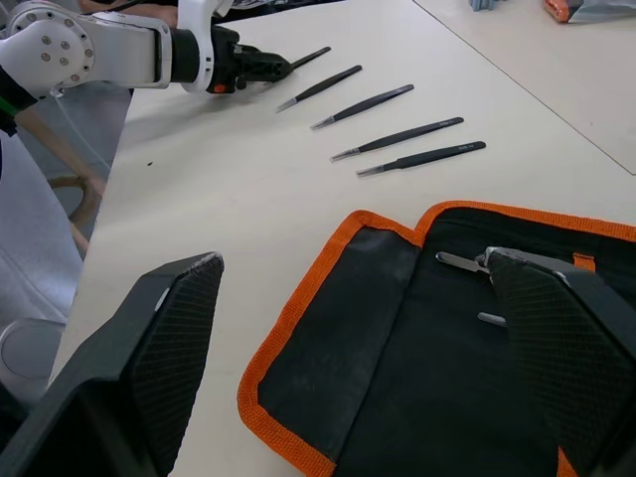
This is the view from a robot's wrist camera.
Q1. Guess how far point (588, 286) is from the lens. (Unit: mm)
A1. 70mm.

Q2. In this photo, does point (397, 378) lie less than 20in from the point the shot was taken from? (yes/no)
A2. Yes.

